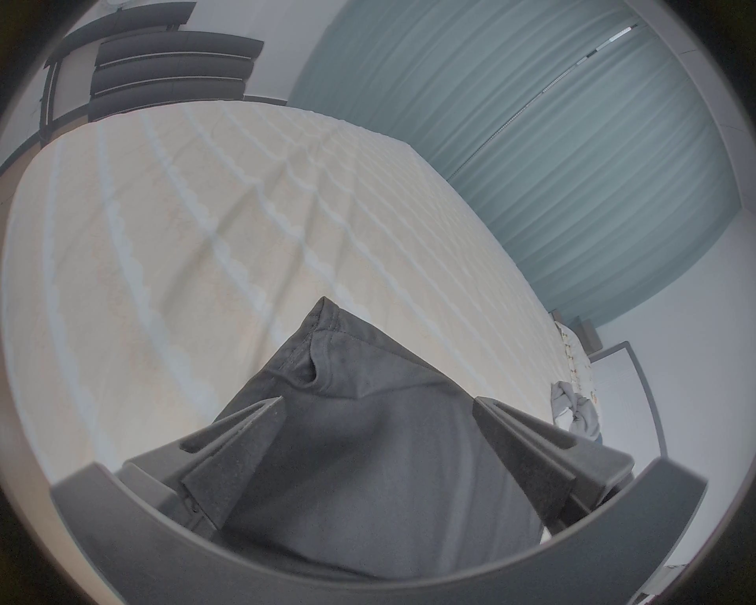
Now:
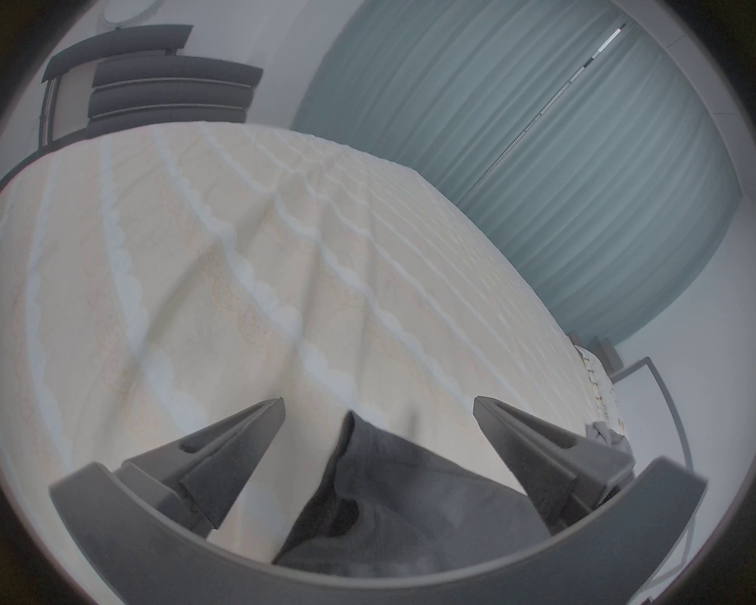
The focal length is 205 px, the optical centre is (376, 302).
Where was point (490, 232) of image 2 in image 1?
[481, 205]
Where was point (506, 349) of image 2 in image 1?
[465, 288]
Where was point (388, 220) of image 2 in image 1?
[372, 181]
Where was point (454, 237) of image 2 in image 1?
[435, 201]
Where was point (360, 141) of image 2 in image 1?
[359, 110]
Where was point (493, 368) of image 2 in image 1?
[447, 295]
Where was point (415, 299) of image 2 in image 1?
[384, 235]
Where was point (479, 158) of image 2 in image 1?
[475, 133]
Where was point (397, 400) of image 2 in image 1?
[362, 286]
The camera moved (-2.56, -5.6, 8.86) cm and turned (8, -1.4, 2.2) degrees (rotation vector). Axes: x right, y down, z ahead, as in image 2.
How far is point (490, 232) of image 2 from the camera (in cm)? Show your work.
In image 1: (481, 205)
Lens distortion: too large to triangulate
Estimated depth: about 119.3 cm
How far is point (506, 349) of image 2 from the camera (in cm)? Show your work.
In image 1: (465, 288)
Lens distortion: too large to triangulate
Estimated depth: about 29.1 cm
